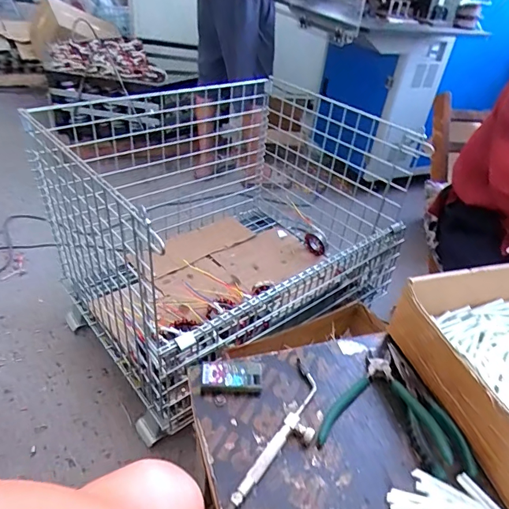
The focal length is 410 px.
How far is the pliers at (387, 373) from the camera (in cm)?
45.3
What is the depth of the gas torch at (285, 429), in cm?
42.1
